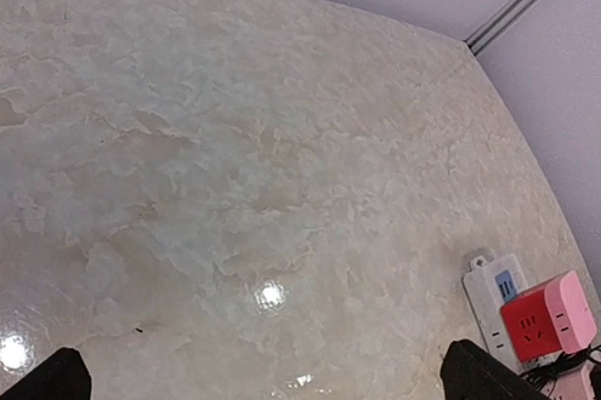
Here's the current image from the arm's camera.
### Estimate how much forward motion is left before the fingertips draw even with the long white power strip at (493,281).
20.7 cm

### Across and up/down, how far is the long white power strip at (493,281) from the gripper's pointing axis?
22.4 cm right / 17.4 cm down

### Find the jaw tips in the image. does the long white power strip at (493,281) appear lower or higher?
Higher

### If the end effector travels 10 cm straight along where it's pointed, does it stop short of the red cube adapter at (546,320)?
Yes

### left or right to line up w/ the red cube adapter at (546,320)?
Right

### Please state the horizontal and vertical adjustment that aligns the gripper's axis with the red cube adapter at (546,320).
24.6 cm right / 16.4 cm down

